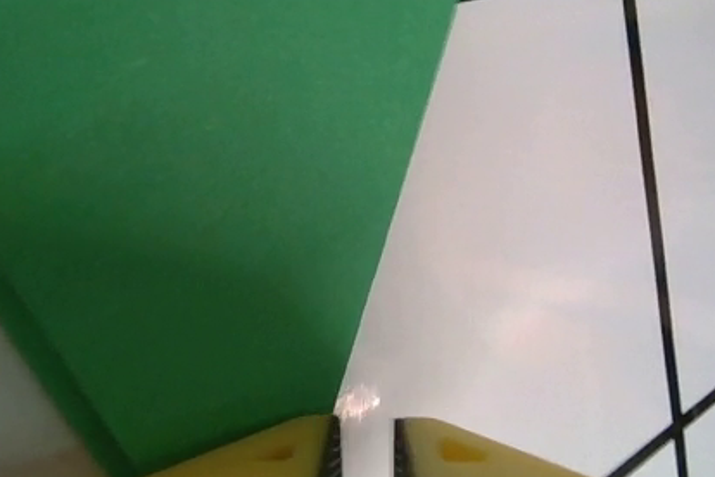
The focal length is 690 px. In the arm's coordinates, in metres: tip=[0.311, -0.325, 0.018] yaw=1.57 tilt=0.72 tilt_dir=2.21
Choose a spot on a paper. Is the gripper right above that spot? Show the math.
Paper: at (152, 125)
Spot straight below the gripper: (335, 429)
Gap right in the picture ≈ -0.027 m
Gap up in the picture ≈ 0.044 m
Picture right, in the arm's axes = (cos(yaw), sin(yaw)) = (cos(1.57), sin(1.57)) = (0.001, 1.000)
Picture up, in the arm's axes = (-sin(yaw), cos(yaw)) = (-1.000, 0.001)
Move = gap right · picture right + gap up · picture up = -0.027 · (0.001, 1.000) + 0.044 · (-1.000, 0.001) = (-0.044, -0.027) m
Goal = tip + move = (0.311, -0.325) + (-0.044, -0.027) = (0.267, -0.352) m
Distance to move = √((-0.044)² + (-0.027)²) = 0.052 m
Lined up (within 0.02 m)? 0.052 ≥ 0.02, so no
